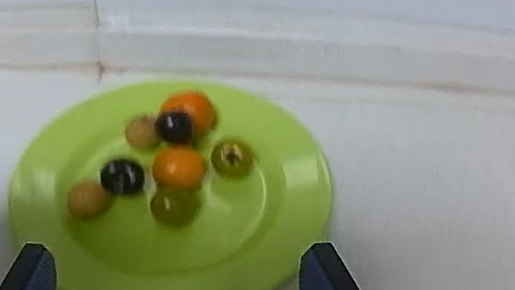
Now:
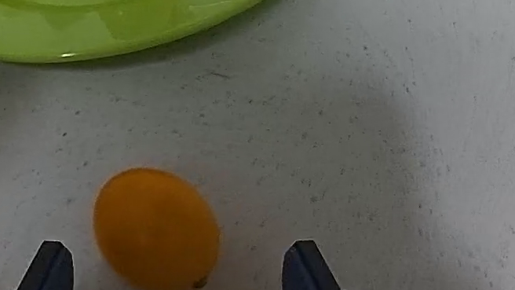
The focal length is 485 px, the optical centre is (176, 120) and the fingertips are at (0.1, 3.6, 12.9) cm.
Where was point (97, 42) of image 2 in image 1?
out of view
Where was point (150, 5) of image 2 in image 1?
[199, 279]
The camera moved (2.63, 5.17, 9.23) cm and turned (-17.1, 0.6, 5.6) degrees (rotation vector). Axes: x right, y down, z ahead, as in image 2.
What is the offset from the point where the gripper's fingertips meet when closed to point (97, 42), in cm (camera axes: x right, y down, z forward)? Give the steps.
Same point in image 1: out of view, so can't triangulate
Estimated depth ≈ 17.1 cm
Right of the camera = (x - centre x) * depth / focal length = (97 - 176) * 17.1 / 485 = -2.8 cm
Down from the camera = (y - centre y) * depth / focal length = (42 - 120) * 17.1 / 485 = -2.8 cm
Offset = (right, down, depth) - fingertips = (-2.8, -2.8, 17.1) - (0.1, 3.6, 12.9) = (-2.9, -6.4, 4.2) cm
Between the fingers? no
